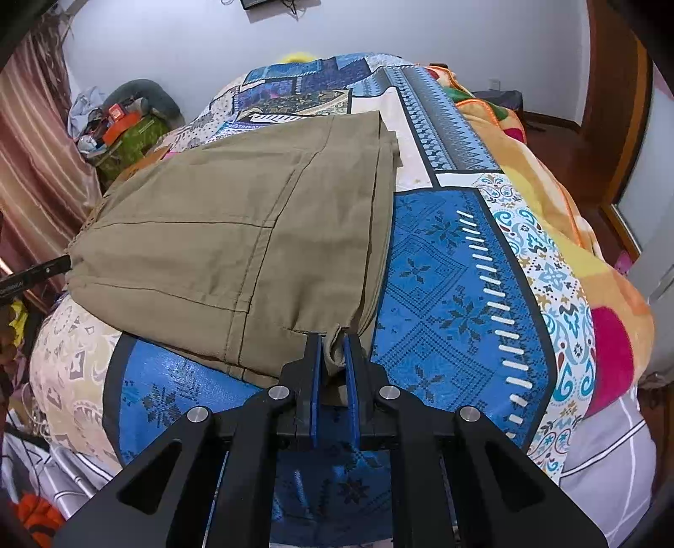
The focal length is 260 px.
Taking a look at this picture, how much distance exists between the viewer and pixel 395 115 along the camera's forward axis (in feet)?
1.091

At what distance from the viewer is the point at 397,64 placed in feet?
1.405

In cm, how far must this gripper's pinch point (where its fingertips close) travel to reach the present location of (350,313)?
2.3

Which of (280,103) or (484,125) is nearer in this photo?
(484,125)

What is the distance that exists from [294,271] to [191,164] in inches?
7.68

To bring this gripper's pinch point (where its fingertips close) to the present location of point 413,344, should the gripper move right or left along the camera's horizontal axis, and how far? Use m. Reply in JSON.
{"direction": "right", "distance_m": 0.044}

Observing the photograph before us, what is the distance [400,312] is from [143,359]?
145 millimetres

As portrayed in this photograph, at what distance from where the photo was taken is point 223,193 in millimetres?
188

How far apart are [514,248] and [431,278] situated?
0.069 m

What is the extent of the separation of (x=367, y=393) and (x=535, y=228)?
0.613 ft

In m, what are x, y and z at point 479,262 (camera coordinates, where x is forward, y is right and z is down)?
(0.154, 0.100, -0.011)

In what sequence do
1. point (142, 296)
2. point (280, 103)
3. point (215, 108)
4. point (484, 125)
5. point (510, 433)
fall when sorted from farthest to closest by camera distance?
point (215, 108), point (280, 103), point (484, 125), point (142, 296), point (510, 433)

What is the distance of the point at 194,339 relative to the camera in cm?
11.3

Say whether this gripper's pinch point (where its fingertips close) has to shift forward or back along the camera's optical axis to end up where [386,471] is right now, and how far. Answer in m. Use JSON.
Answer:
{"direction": "back", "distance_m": 0.041}

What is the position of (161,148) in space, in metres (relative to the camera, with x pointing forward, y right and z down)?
(0.845, -0.726, -0.566)

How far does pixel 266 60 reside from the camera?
1.107 meters

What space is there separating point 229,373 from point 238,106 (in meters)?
0.780

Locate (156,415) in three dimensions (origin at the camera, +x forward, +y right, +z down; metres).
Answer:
(0.089, -0.080, 0.063)

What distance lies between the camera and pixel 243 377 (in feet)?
0.353

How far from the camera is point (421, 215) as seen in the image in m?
0.196

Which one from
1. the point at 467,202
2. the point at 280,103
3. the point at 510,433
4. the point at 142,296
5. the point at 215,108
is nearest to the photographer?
the point at 510,433

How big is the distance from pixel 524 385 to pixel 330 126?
1.062 ft

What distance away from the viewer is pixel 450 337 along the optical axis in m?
0.129

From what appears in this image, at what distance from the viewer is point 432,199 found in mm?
207

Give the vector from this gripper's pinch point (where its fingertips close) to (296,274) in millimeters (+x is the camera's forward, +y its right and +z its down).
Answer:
(14, -19, -39)

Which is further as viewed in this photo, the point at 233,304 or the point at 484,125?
the point at 484,125

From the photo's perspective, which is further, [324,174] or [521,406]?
[324,174]
